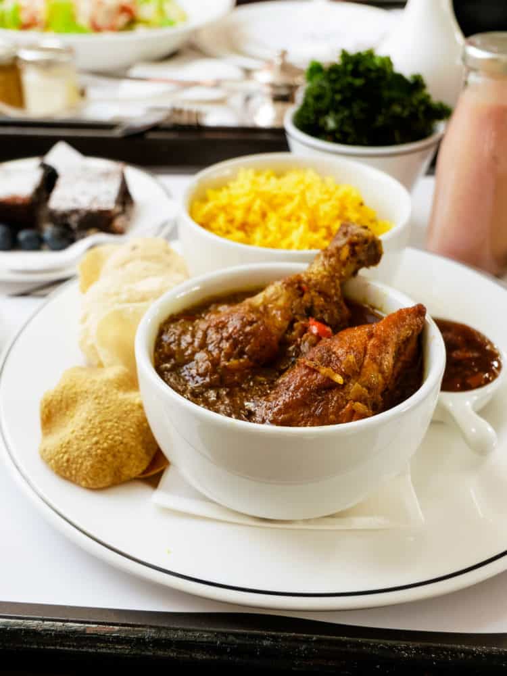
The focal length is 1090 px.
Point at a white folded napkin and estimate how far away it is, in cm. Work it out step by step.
Position in the image: (355, 518)
Edge pixels: (152, 499), (422, 514)
Span in the image = √((422 - 152)² + (514 - 499)²) = 270 px
Real span ≈ 11.4 cm
Depth = focal length · real span / span in the image = 1090 · 11.4 / 270 = 46.0 cm
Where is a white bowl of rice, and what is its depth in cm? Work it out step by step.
Position in the image: (288, 211)
Edge pixels: (178, 218), (409, 205)
Span in the image = √((409 - 178)² + (218 - 205)²) = 231 px
Real span ≈ 12.5 cm
Depth = focal length · real span / span in the image = 1090 · 12.5 / 231 = 59.0 cm
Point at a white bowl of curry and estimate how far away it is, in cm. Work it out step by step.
Position in the image: (290, 382)
Edge pixels: (144, 401), (444, 360)
Span in the image = √((444 - 144)² + (401 - 360)²) = 303 px
Real span ≈ 12.6 cm
Depth = focal length · real span / span in the image = 1090 · 12.6 / 303 = 45.3 cm
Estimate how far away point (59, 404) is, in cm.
49.5
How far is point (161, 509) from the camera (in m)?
0.460
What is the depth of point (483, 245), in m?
0.658
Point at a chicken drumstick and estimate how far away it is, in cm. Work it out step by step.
Position in the image: (269, 314)
Edge pixels: (161, 363), (380, 245)
Span in the image = √((380 - 161)² + (363 - 245)²) = 249 px
Real span ≈ 11.0 cm
Depth = focal length · real span / span in the image = 1090 · 11.0 / 249 = 48.2 cm
